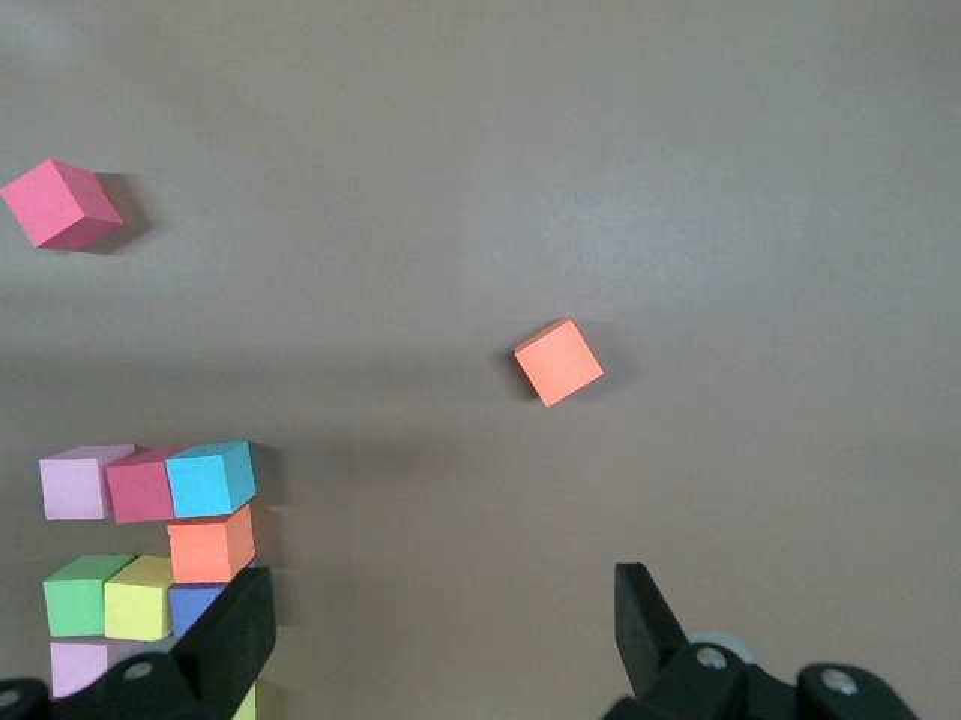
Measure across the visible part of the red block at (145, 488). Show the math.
Physical size ≈ 6.9 cm
Edges: (143, 451), (148, 520)
Apparent size = √((148 - 143)² + (520 - 451)²) = 69 px
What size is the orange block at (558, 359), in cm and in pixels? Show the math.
Physical size ≈ 6.3 cm
Edges: (528, 378), (586, 343)
Apparent size = √((586 - 528)² + (378 - 343)²) = 68 px
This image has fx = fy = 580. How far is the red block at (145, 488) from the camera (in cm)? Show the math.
Depth = focal length × physical size / apparent size = 580 × 6.9 / 69 = 58.0 cm
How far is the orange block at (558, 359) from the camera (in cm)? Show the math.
Depth = focal length × physical size / apparent size = 580 × 6.3 / 68 = 53.7 cm
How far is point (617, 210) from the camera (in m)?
0.581
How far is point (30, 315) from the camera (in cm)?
61.4
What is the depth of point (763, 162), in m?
0.570
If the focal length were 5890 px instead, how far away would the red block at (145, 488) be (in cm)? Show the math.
Depth = focal length × physical size / apparent size = 5890 × 6.9 / 69 = 589.0 cm
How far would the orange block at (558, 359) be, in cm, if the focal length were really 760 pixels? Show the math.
Depth = focal length × physical size / apparent size = 760 × 6.3 / 68 = 70.4 cm
